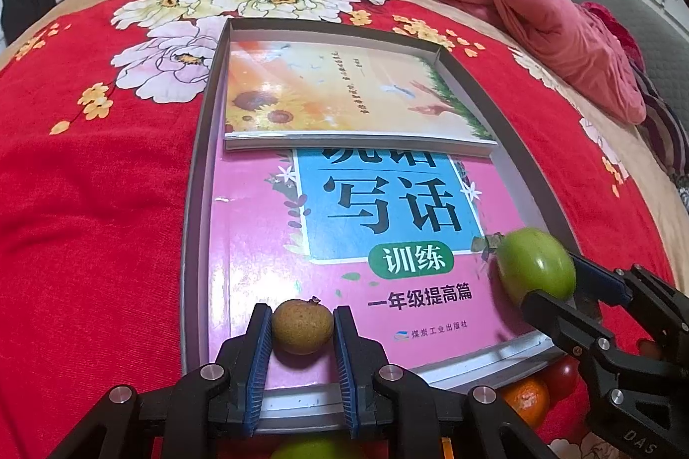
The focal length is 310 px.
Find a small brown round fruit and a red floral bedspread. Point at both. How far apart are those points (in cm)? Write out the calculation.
Small brown round fruit: at (301, 324), depth ≈ 10.7 cm
Red floral bedspread: at (50, 199), depth ≈ 14.5 cm
Gap in the image plane ≈ 17.1 cm
Depth gap = 14.5 - 10.7 = 3.8 cm
Total distance = √(gap in the image plane² + depth gap²) = √(17.1² + 3.8²) = 17.5 cm
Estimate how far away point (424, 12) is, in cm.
34.3
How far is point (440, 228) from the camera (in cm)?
16.8
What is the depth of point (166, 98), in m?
0.19
